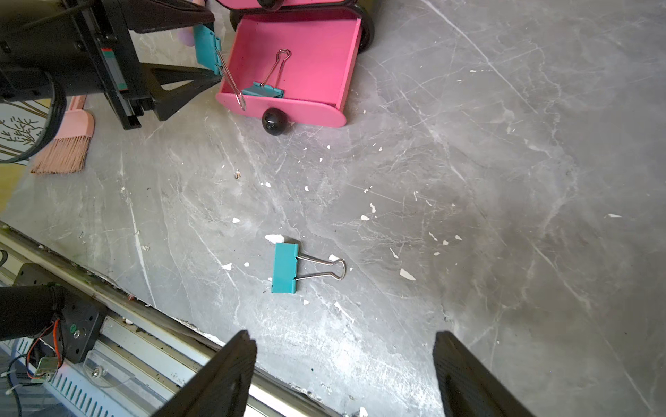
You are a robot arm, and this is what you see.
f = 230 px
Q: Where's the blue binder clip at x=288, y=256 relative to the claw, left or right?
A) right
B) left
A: B
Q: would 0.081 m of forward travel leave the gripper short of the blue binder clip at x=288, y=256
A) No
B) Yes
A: B
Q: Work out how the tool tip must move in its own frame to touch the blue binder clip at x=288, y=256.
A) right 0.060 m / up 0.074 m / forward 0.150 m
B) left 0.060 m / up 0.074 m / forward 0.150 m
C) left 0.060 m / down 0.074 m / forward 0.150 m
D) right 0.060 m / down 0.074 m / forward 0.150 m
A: C
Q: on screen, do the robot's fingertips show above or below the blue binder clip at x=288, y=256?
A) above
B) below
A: B
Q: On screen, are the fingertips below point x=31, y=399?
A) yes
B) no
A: B
